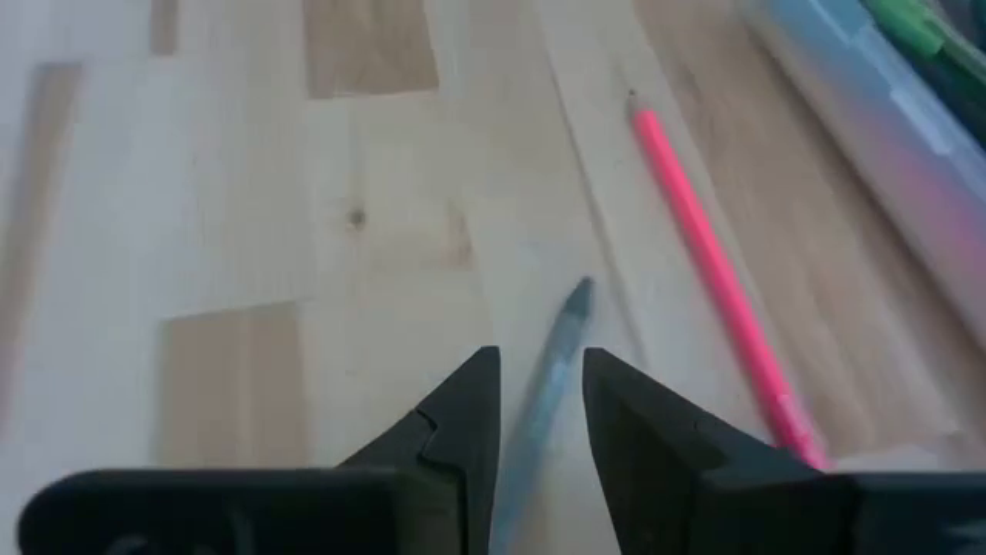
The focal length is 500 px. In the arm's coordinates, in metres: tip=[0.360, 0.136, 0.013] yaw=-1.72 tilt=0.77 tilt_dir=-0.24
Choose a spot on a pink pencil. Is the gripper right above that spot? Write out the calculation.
Pink pencil: pixel (781, 409)
Going straight down, the gripper lands at: (521, 395)
Offset right in the image ~ 0.075 m
Offset up in the image ~ -0.003 m
Image right, in the arm's axes = (cos(yaw), sin(yaw)) = (cos(-1.72), sin(-1.72)) = (-0.149, -0.989)
Image up, in the arm's axes = (-sin(yaw), cos(yaw)) = (0.989, -0.149)
Move = offset right * image right + offset up * image up = 0.075 * (-0.149, -0.989) + (-0.003) * (0.989, -0.149) = (-0.014, -0.074) m
Goal = tip + move = (0.360, 0.136) + (-0.014, -0.074) = (0.346, 0.062) m
Distance to move = sqrt((-0.014)**2 + (-0.074)**2) = 0.075 m
Lined up (within 0.02 m)? 0.075 >= 0.02, so no
